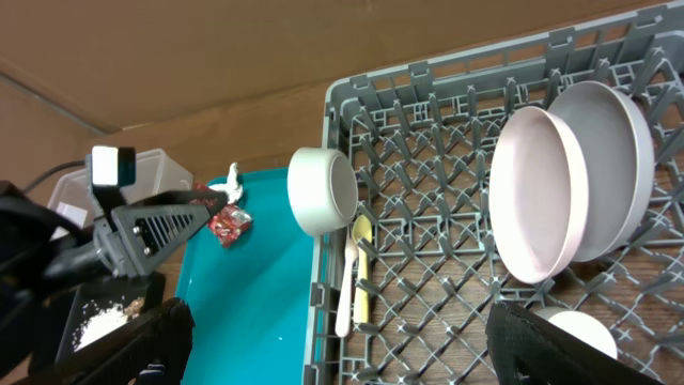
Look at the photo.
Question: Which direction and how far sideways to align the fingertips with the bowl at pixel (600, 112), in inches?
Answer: right 10.0 in

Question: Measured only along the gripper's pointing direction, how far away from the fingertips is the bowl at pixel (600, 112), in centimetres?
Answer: 26.8 cm

